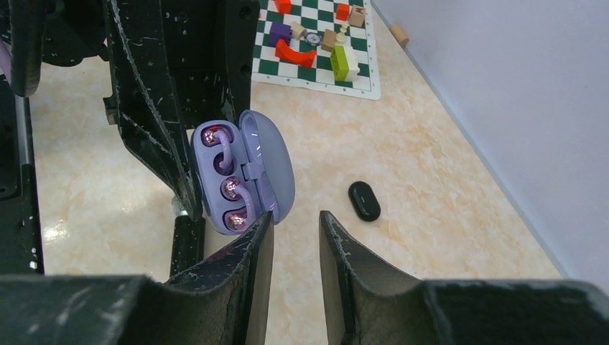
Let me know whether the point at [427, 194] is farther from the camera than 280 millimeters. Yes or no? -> Yes.
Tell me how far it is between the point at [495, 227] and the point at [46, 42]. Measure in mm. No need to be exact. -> 630 millimeters.
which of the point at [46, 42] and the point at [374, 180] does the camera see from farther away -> The point at [374, 180].
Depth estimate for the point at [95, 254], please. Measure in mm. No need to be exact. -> 392 millimeters.
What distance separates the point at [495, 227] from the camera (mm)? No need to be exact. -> 529 millimeters.
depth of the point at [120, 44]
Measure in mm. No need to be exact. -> 155 millimeters.
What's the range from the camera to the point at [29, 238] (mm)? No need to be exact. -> 384 millimeters.
